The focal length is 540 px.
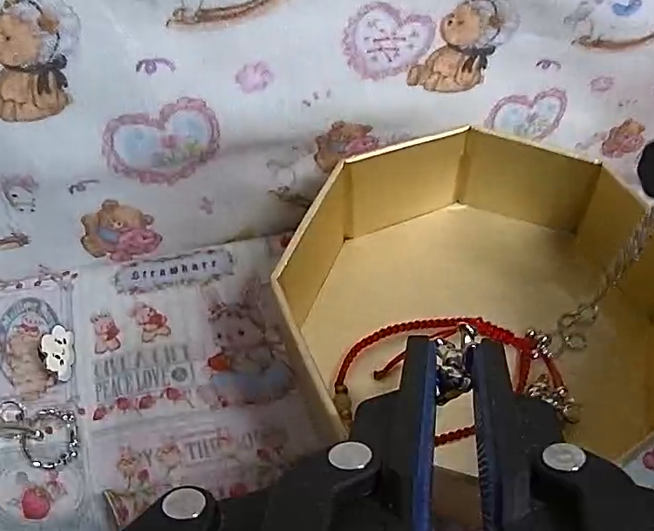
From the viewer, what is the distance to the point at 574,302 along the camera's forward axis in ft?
0.569

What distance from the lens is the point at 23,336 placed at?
16.7 centimetres

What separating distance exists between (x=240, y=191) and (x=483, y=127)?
0.090 m

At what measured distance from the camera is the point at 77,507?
13.5cm

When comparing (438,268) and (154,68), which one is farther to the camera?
(438,268)

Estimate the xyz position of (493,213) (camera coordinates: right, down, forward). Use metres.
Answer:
(0.064, -0.020, 0.200)

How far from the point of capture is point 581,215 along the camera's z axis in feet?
0.596

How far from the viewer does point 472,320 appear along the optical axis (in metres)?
0.171

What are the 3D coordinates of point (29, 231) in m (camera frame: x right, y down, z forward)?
(-0.105, -0.009, 0.166)

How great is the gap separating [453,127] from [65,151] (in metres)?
0.130

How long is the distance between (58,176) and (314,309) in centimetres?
9.4

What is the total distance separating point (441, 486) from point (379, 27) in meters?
0.125

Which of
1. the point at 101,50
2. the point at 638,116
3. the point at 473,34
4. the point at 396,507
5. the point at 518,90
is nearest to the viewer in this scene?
the point at 396,507

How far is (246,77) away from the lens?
14.5 cm

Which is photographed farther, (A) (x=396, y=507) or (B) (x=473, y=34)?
(B) (x=473, y=34)

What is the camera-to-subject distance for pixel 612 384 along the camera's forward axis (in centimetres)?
15.3

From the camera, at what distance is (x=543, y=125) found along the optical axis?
0.192 m
